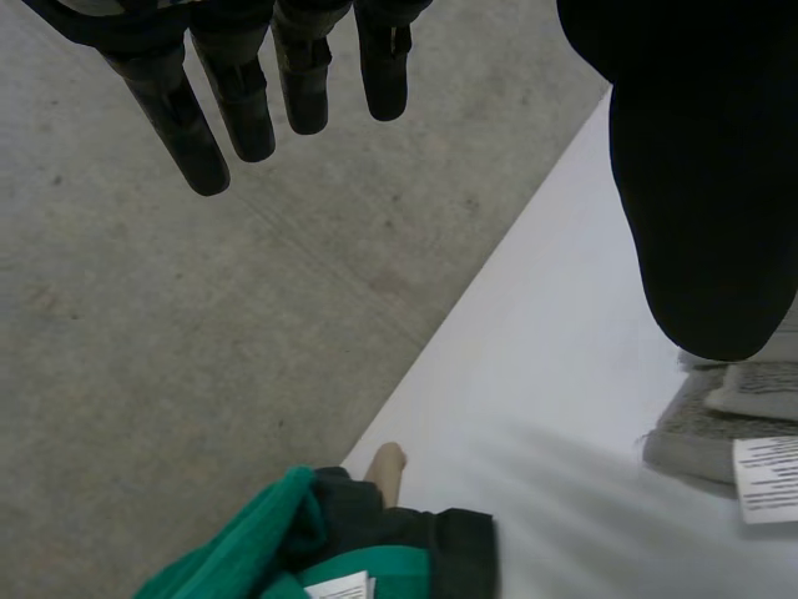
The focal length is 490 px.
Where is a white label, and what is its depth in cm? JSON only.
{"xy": [766, 462], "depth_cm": 21.7}
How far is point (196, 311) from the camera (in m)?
0.613
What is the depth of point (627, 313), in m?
0.382
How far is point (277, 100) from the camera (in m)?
0.654
